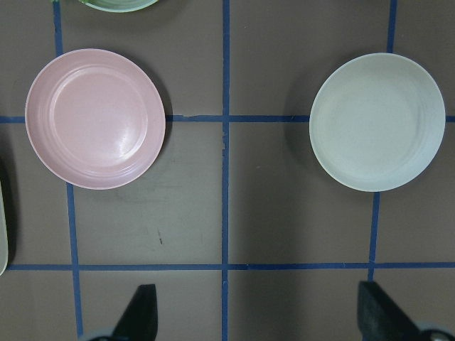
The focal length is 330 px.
How should I move — left/right, up/down — so the gripper aims at the pink plate seen at (95, 122)?
1. right 216mm, down 93mm
2. left 216mm, down 93mm
3. left 216mm, up 93mm
4. right 216mm, up 93mm
-> 3
How much approach distance remains between the fingertips and the pink plate seen at (95, 122)?
1. 243mm
2. 346mm
3. 170mm
4. 493mm
-> 2
